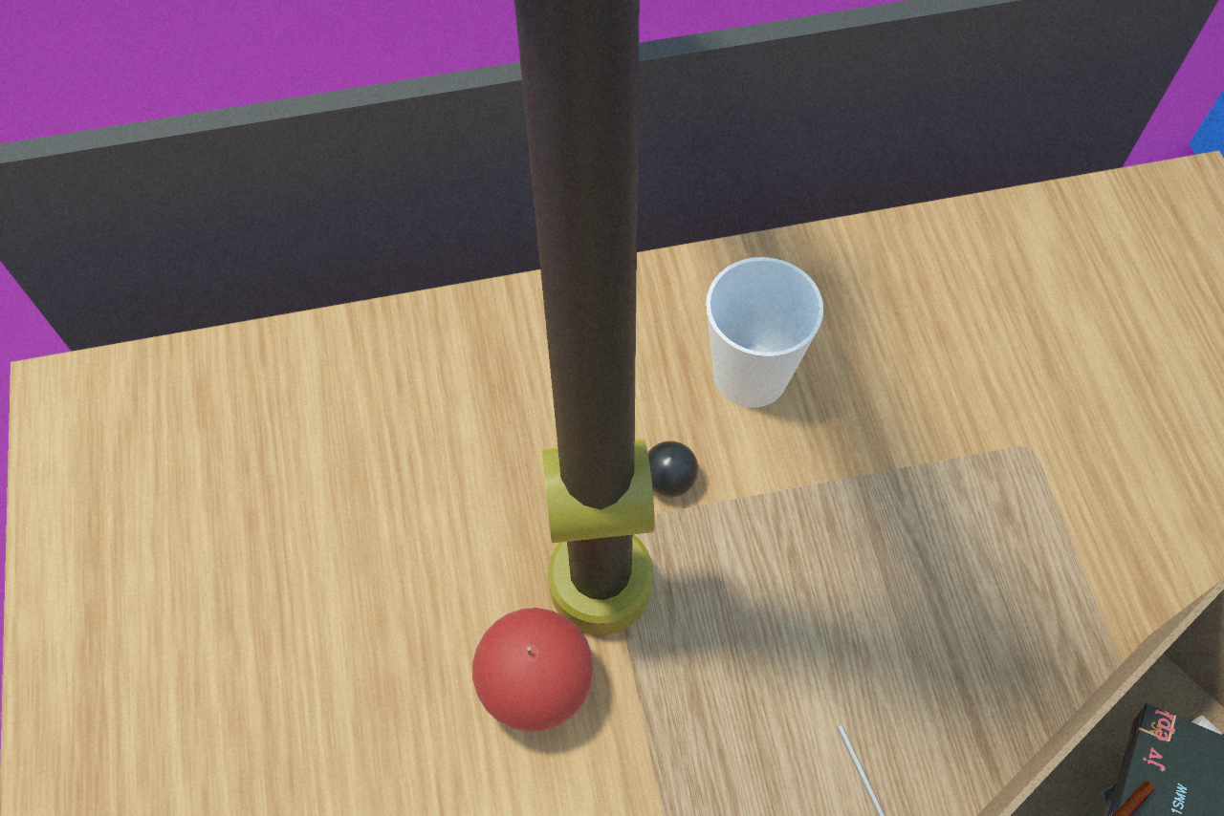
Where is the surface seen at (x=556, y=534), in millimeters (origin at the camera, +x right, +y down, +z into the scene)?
(-33, 76, 722)

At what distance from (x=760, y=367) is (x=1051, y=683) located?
306 mm

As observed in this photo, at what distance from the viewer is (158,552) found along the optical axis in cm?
91.0

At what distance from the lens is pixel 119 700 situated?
33.76 inches

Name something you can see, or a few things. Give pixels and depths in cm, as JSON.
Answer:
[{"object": "ball", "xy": [672, 468], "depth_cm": 89.6}]

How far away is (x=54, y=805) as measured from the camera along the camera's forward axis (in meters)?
0.824

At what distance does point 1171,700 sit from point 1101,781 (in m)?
0.082

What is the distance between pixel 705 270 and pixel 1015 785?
475 mm

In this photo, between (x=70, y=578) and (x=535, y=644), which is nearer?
(x=535, y=644)

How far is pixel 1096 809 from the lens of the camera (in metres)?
0.816

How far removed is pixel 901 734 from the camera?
845mm

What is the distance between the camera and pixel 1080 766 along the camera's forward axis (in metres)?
0.831

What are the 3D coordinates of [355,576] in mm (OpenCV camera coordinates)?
(-191, 126, 901)

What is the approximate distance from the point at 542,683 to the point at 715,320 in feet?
1.019

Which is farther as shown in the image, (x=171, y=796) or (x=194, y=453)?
(x=194, y=453)

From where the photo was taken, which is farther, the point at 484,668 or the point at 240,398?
the point at 240,398

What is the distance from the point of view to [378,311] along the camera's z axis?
100.9 centimetres

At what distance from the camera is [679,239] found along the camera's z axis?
1.217 metres
